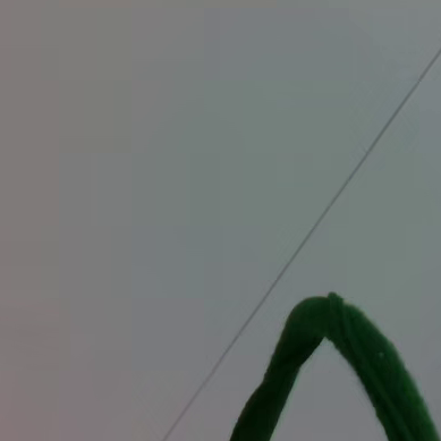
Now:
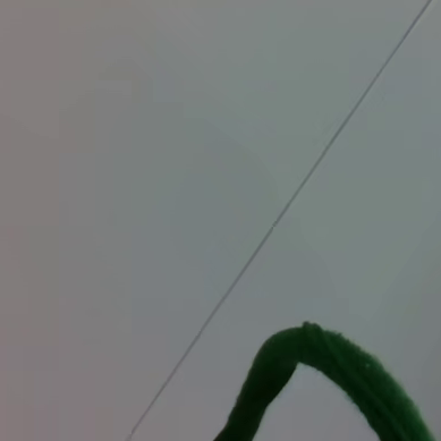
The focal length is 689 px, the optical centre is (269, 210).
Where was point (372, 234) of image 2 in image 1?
out of view
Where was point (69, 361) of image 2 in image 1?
[188, 247]
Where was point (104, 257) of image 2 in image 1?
[222, 144]
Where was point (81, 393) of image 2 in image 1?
[198, 281]
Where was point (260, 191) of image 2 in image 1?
[376, 82]
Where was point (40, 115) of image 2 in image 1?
out of view
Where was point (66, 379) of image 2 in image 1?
[184, 265]
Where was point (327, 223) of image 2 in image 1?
out of view
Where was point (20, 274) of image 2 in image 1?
[143, 156]
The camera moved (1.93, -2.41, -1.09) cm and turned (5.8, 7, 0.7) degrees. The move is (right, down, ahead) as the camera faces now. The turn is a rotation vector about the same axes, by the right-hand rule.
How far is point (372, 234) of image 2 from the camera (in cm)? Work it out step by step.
Same point in image 1: out of view, so can't triangulate
Depth by eye: about 61.2 cm
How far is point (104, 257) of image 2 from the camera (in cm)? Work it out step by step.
Same point in image 1: (222, 144)
Lens distortion: small
With the camera's turn undone = (222, 144) rotated by (-5.8, -7, -0.7) degrees = (136, 215)
Parallax in y = 215 - 257 = -42 px
Pixels from centre = 215 - 210 = 5 px
Depth = (focal length * move down - pixels from centre * move ahead) / parallax = (689 * (-2.41) - 5 * (-1.09)) / (-42) = (-1660.49 - (-5.45)) / (-42) = -1655.04 / (-42) = 39.4 cm
